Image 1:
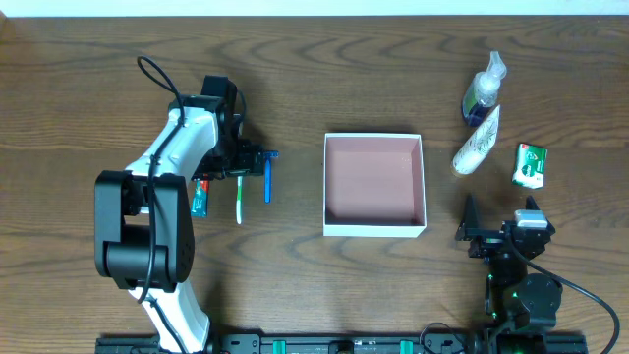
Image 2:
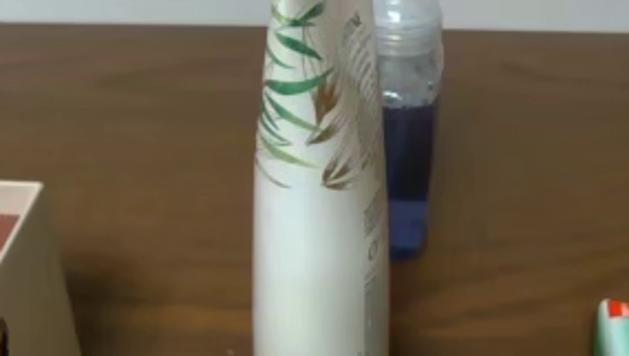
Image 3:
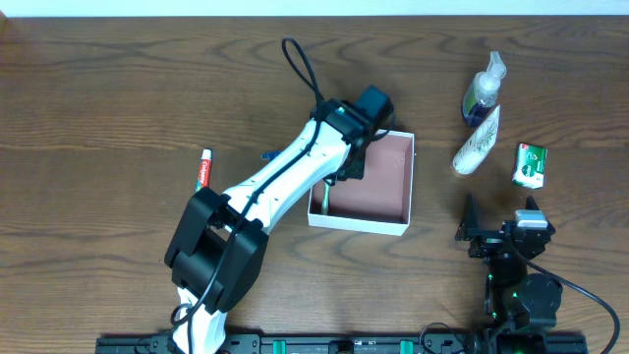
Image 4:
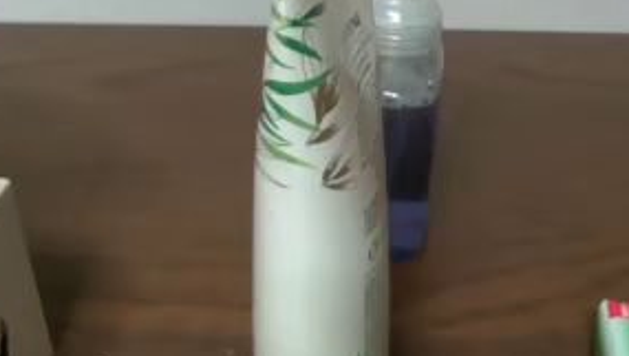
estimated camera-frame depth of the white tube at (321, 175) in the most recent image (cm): 20.0
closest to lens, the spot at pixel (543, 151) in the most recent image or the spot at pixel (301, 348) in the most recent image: spot at pixel (301, 348) in the most recent image
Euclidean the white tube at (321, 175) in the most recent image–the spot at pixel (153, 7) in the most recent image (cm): 44.1
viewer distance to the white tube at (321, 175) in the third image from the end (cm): 20.0
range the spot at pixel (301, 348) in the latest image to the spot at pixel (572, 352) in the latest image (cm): 14.8
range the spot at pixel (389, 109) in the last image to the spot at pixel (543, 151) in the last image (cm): 17.8
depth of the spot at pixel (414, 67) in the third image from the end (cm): 31.6
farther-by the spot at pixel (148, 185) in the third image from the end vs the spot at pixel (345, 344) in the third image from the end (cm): 18.7
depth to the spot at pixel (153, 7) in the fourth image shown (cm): 59.5
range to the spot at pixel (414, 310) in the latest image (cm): 34.1
